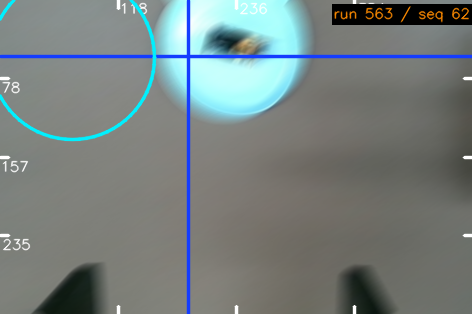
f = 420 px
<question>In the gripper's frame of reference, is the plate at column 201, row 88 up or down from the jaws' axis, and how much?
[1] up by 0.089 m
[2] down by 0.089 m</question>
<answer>[1] up by 0.089 m</answer>
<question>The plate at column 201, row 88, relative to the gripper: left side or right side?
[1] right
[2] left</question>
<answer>[2] left</answer>
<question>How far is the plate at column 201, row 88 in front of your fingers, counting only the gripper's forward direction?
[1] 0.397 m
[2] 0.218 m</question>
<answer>[1] 0.397 m</answer>
